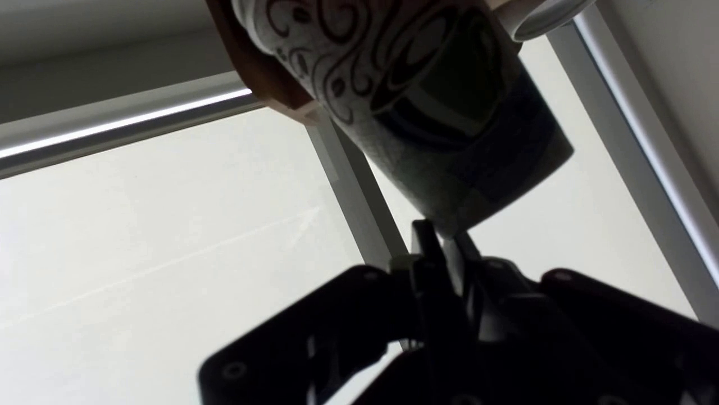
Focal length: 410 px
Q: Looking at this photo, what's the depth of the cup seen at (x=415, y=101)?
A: 125 mm
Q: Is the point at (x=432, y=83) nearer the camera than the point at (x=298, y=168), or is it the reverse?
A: the point at (x=432, y=83)
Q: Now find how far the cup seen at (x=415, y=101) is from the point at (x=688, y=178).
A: 1365 mm
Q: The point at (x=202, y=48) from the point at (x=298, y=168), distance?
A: 307 mm
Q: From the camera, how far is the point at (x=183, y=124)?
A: 851 mm
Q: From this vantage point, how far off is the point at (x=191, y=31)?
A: 818 mm
